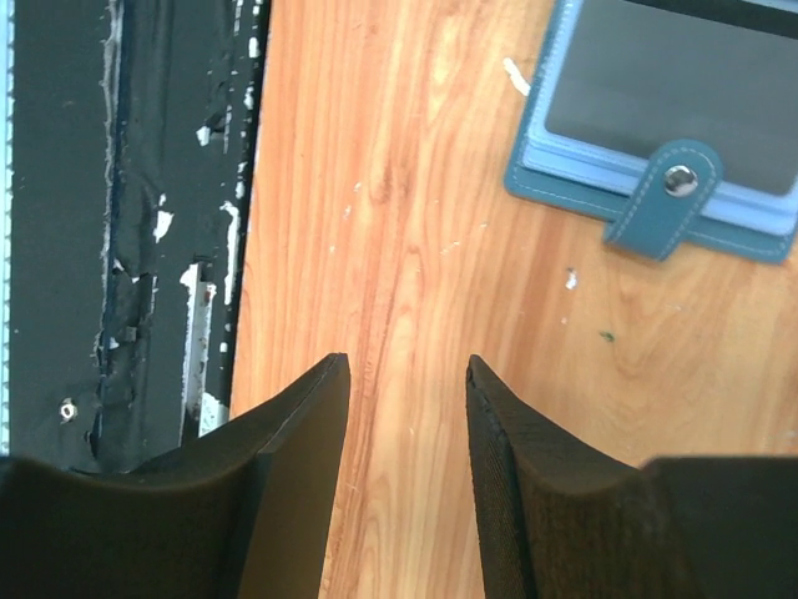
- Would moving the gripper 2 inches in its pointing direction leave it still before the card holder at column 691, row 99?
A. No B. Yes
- B.
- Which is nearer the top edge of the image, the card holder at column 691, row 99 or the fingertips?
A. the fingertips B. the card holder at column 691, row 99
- B.
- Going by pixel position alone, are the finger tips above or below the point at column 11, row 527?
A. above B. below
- A.
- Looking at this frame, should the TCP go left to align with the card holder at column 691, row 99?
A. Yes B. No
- B.
